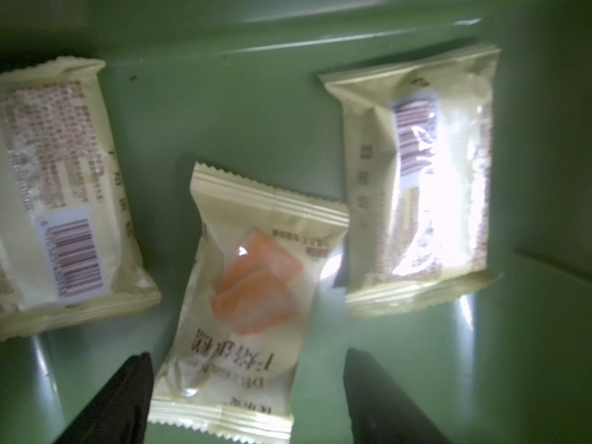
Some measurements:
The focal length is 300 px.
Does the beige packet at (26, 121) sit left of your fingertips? yes
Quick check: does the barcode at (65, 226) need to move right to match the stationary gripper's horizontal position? yes
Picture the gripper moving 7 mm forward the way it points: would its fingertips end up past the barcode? no
